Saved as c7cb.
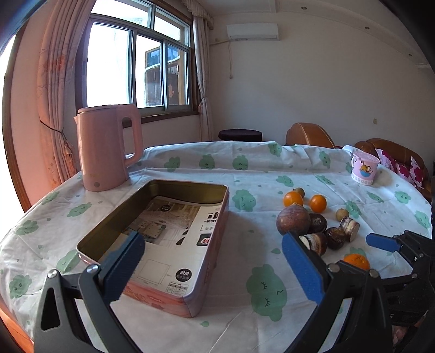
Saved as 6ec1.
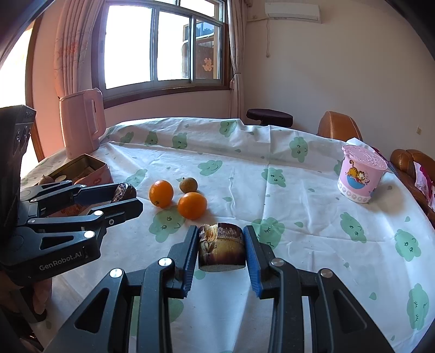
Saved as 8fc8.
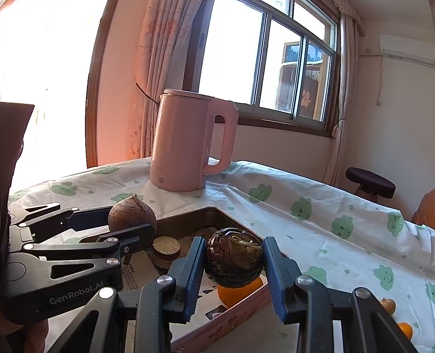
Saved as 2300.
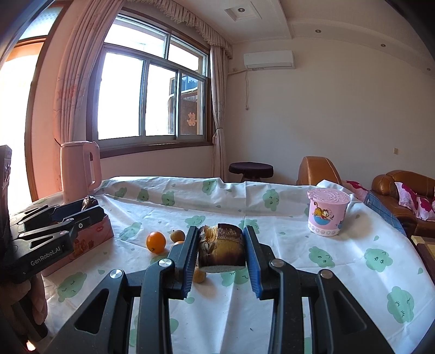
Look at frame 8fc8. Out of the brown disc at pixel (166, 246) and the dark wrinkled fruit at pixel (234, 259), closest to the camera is the dark wrinkled fruit.
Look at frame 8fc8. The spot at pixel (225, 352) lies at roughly 12.4 cm from the camera.
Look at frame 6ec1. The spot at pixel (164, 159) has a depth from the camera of 35.0 cm.
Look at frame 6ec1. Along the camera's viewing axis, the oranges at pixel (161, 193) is 21.6 cm out.
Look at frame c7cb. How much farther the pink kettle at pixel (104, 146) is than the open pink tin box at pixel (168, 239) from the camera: 11.5 cm.
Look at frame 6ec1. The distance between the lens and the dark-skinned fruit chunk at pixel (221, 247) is 9.7 cm.
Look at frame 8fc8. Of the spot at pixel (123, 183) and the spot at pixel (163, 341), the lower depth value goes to the spot at pixel (163, 341).
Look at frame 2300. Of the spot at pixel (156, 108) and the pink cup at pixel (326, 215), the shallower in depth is the pink cup at pixel (326, 215).
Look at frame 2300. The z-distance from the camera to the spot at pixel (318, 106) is 187.1 cm.
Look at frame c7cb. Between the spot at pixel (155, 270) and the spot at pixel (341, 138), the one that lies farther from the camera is the spot at pixel (341, 138).
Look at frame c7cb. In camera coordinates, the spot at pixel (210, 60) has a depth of 212.7 cm.
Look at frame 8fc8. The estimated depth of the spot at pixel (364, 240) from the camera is 27.7 cm.
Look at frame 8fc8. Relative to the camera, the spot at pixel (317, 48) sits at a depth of 163.4 cm.
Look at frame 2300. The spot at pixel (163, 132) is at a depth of 178.3 cm.
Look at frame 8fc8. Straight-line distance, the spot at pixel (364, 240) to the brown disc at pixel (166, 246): 33.8 cm.
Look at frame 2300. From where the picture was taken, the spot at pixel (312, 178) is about 112.6 cm away.
